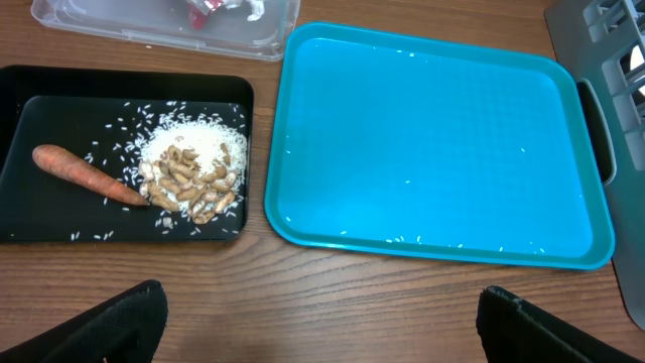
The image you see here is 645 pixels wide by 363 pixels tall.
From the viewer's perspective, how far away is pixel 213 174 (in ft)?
1.14

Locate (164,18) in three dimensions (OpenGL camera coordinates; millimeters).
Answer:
(-202, 209, -414)

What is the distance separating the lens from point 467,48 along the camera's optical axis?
45.8 centimetres

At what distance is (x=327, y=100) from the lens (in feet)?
1.36

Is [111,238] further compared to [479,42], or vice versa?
[479,42]

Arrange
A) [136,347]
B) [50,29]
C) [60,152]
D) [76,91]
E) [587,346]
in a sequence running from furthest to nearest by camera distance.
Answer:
[50,29], [76,91], [60,152], [136,347], [587,346]

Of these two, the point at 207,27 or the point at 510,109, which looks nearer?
the point at 207,27

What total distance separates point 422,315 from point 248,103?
30.5 cm

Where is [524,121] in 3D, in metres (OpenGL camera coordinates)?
(0.275, 0.084, -0.444)

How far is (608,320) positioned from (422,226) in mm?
233

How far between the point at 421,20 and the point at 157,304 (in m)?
0.52

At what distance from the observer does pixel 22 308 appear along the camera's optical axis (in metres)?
0.30

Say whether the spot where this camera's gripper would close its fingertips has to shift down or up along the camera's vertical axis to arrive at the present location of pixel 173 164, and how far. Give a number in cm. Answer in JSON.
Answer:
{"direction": "up", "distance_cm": 5.2}

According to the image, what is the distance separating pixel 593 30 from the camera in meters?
0.44

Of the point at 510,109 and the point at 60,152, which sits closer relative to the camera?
the point at 60,152

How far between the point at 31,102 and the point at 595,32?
0.71 meters

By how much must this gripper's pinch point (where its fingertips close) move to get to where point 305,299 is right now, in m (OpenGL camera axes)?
(-0.017, -0.085, -0.237)

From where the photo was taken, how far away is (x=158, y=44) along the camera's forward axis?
16.26 inches

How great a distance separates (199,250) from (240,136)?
0.14m

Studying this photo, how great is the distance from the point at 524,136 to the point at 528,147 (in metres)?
0.02

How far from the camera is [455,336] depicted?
13.33 inches

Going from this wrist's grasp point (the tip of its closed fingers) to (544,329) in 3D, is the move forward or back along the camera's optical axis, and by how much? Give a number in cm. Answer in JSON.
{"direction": "back", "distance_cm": 2.7}

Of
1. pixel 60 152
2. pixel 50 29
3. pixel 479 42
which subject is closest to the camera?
pixel 60 152

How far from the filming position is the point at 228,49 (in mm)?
411

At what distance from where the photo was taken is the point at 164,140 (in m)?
0.36

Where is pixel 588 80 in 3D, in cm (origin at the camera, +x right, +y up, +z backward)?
(36.4, 14.1, -44.5)

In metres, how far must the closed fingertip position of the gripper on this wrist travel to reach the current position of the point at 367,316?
0.27
